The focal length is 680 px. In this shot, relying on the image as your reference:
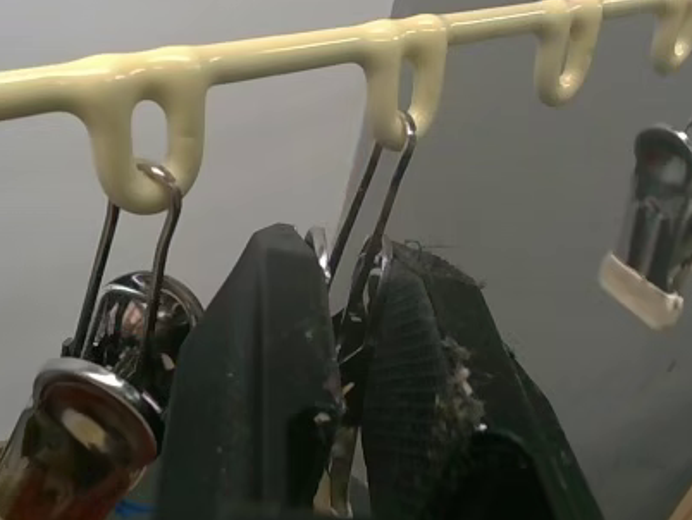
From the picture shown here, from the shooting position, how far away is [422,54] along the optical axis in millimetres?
124

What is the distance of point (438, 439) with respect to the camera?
6.8 cm

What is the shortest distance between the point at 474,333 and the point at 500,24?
0.082 meters

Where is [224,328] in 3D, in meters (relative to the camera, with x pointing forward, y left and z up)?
(0.073, 0.013, -0.007)

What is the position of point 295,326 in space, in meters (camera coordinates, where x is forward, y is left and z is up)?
(0.073, 0.006, -0.007)

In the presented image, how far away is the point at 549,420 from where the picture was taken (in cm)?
7.1

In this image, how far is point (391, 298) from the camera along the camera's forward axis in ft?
0.290

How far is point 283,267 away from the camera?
0.081 meters

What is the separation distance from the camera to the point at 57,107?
91mm

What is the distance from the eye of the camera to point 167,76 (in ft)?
0.326

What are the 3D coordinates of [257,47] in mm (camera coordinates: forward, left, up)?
(108, 15, 35)

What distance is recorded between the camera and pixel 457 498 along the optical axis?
68 millimetres

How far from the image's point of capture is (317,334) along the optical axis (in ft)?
0.237
